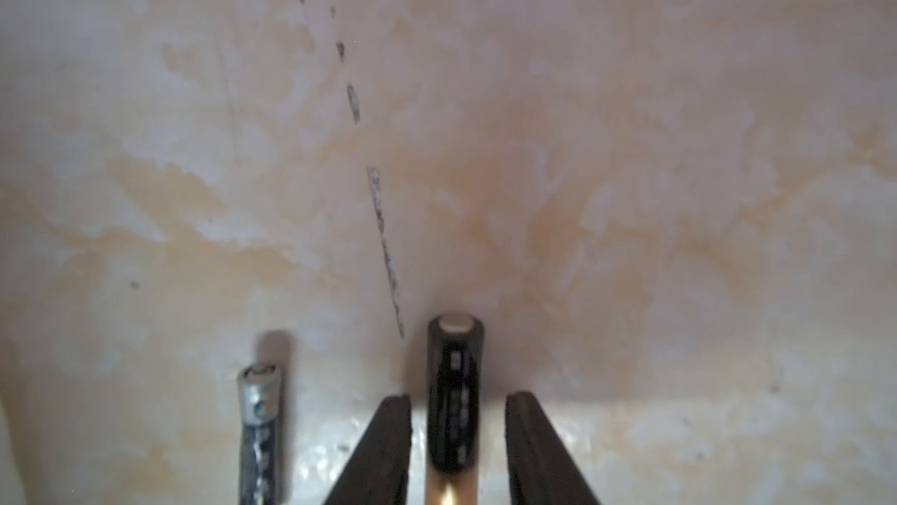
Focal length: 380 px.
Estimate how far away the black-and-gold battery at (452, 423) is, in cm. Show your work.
Real span ≈ 1.3 cm
Edges: (427, 423), (478, 425)
Span in pixels = √((478 - 427)² + (425 - 423)²) = 51 px
Depth = focal length · real span / span in pixels = 380 · 1.3 / 51 = 9.7 cm
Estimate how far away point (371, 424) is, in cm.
8.1
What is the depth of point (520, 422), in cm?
8.4
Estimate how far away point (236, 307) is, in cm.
10.0
